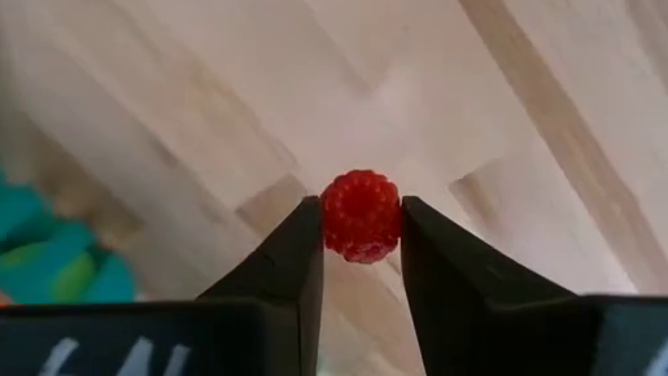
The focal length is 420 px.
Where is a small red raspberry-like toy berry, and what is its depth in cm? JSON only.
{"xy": [359, 217], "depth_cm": 10.3}
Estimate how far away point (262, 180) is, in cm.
19.0
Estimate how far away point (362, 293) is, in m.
0.217
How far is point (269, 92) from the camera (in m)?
0.170
